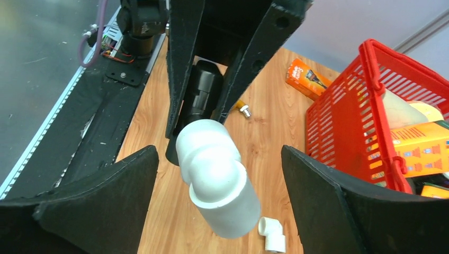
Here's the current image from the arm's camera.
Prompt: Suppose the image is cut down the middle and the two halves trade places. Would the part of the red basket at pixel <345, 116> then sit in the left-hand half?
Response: Yes

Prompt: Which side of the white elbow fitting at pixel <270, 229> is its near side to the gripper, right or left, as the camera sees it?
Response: Left

